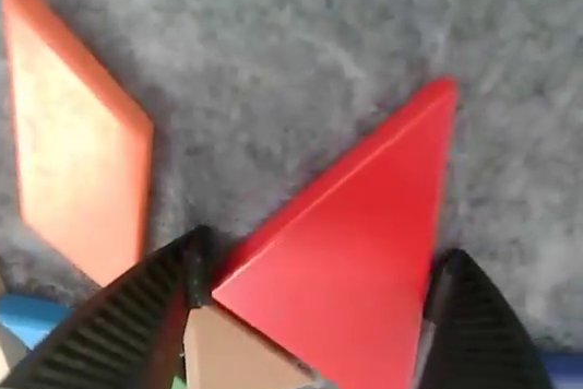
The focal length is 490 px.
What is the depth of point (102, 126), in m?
0.097
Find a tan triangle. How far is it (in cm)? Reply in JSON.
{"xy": [237, 368], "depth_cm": 12.4}
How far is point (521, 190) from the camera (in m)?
0.109
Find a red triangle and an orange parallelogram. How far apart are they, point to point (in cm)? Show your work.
Red triangle: pixel (329, 279), depth ≈ 10.9 cm
Orange parallelogram: pixel (84, 137), depth ≈ 9.8 cm
Gap in the image plane ≈ 5.9 cm
Depth gap = 10.9 - 9.8 = 1.1 cm
Distance = √(gap in the image plane² + depth gap²) = √(5.9² + 1.1²) = 6.0 cm
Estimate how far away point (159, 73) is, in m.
0.099
